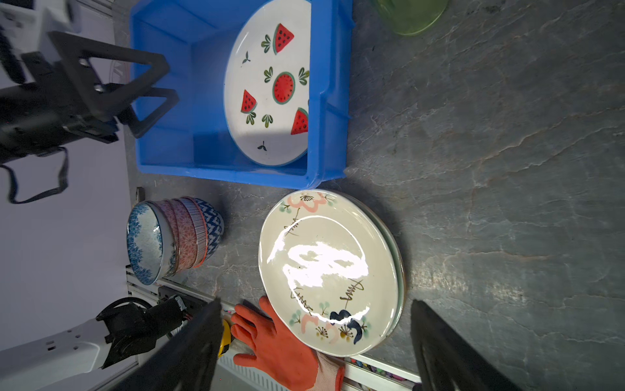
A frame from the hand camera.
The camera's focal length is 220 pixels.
Operator: From the fingertips, how far forward (along the gripper axis) is the blue patterned bowl at <150, 243>?
Robot: 23.6 cm.
Operator: What is the depth gap between the gripper fingertips and the cream plate at <326, 265>, along the approach direction only?
Robot: Still 15.4 cm.
Operator: Left or right: which way must the jaws travel to line up with the blue patterned bowl at <150, 243>?
Robot: The blue patterned bowl at <150, 243>? left.
